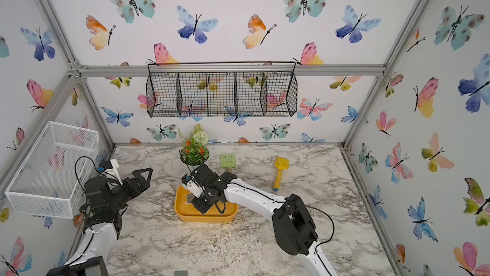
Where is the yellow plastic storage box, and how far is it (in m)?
(187, 212), 0.996 m
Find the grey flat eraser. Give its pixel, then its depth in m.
(178, 274), 0.852 m
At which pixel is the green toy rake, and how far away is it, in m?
(229, 161), 1.171 m
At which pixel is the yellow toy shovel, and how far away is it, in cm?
(281, 164), 112.5 cm
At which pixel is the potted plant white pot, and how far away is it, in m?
(194, 150), 0.983 m
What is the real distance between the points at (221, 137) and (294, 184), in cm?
42.7
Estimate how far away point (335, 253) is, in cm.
89.3
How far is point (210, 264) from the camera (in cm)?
86.9
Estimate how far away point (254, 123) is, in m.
1.193
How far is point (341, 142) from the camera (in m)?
1.268
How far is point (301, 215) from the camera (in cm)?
60.7
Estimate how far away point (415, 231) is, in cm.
84.6
